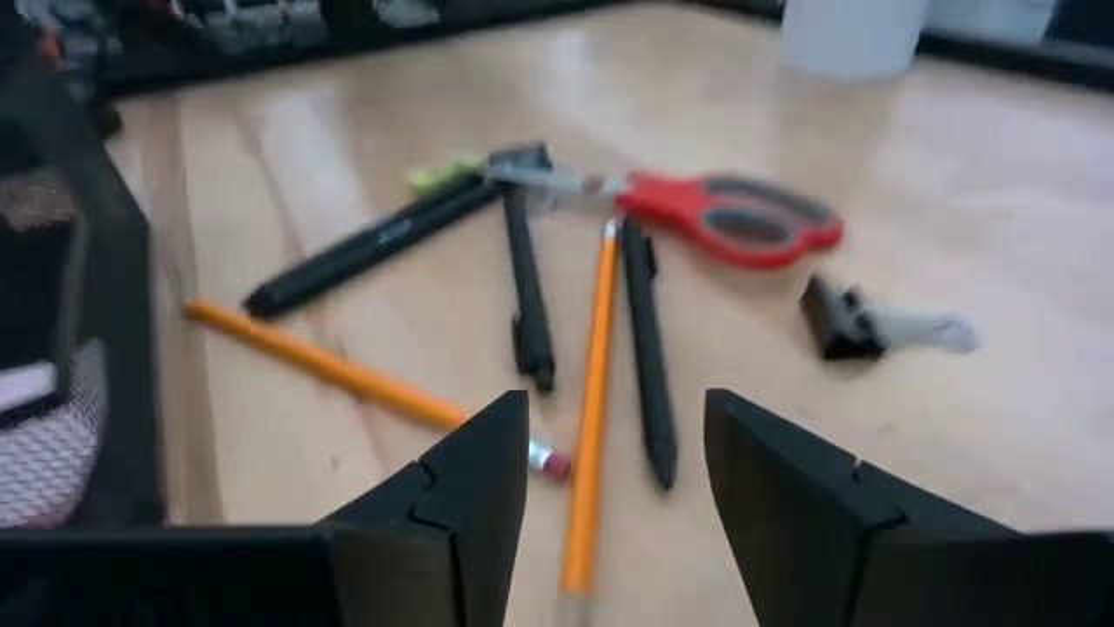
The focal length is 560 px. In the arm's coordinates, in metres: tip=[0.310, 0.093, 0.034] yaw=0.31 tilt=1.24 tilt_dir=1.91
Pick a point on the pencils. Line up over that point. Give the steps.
Pencils: pixel (592, 417)
Spot straight below the gripper: (617, 552)
Offset right in the image ≈ -0.004 m
Offset up in the image ≈ 0.043 m
Image right, in the arm's axes = (cos(yaw), sin(yaw)) = (cos(0.31), sin(0.31)) = (0.952, 0.305)
Image up, in the arm's axes = (-sin(yaw), cos(yaw)) = (-0.305, 0.952)
Move = offset right * image right + offset up * image up = -0.004 * (0.952, 0.305) + 0.043 * (-0.305, 0.952) = (-0.017, 0.040) m
Goal = tip + move = (0.310, 0.093) + (-0.017, 0.040) = (0.293, 0.133) m
Length of the move = sqrt((-0.017)^2 + 0.040^2) = 0.043 m
Already lined up (within 0.02 m)? 0.043 >= 0.02, so no
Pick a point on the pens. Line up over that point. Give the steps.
Pens: pixel (526, 288)
Spot straight below the gripper: (617, 552)
Offset right in the image ≈ -0.028 m
Offset up in the image ≈ 0.109 m
Image right, in the arm's axes = (cos(yaw), sin(yaw)) = (cos(0.31), sin(0.31)) = (0.952, 0.305)
Image up, in the arm's axes = (-sin(yaw), cos(yaw)) = (-0.305, 0.952)
Move = offset right * image right + offset up * image up = -0.028 * (0.952, 0.305) + 0.109 * (-0.305, 0.952) = (-0.060, 0.095) m
Goal = tip + move = (0.310, 0.093) + (-0.060, 0.095) = (0.250, 0.188) m
Length of the move = sqrt((-0.060)^2 + 0.095^2) = 0.112 m
Already lined up (within 0.02 m)? 0.112 >= 0.02, so no
